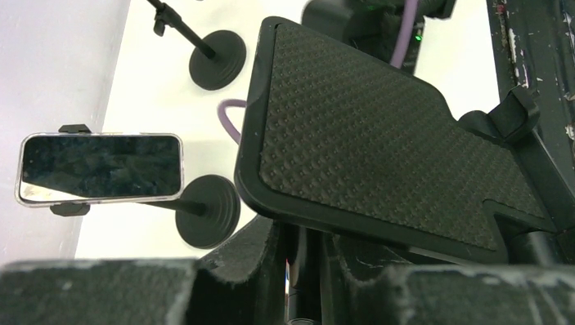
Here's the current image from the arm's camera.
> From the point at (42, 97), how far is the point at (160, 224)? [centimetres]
31.7 cm
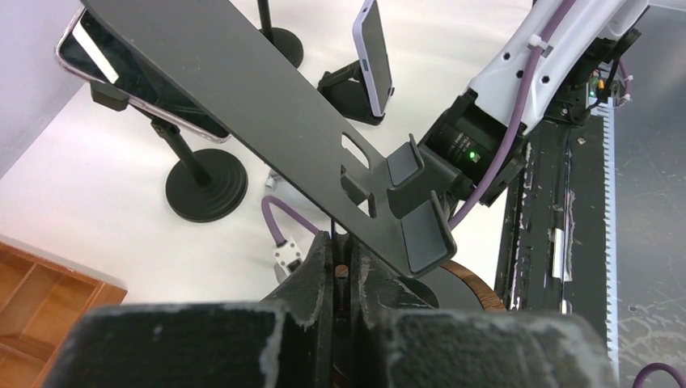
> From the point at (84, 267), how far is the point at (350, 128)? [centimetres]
48.0 cm
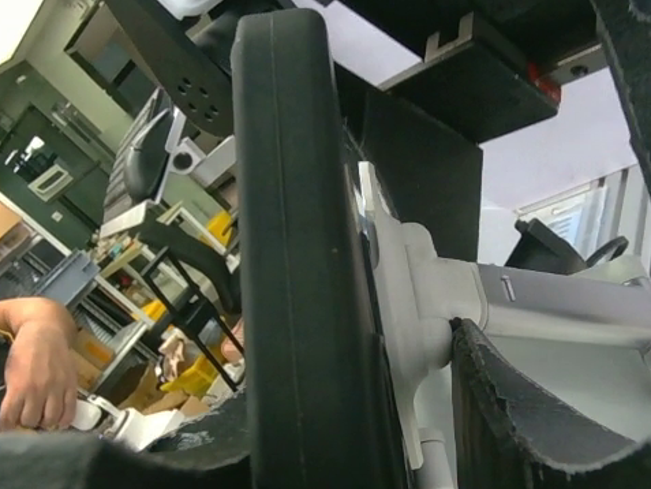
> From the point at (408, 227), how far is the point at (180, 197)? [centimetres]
519.2 cm
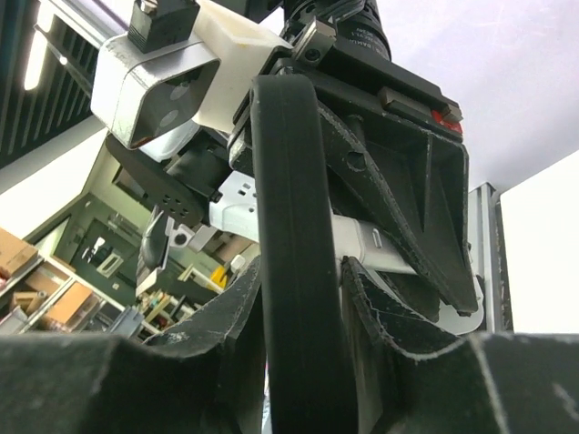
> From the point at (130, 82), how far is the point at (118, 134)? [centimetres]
2.8 cm
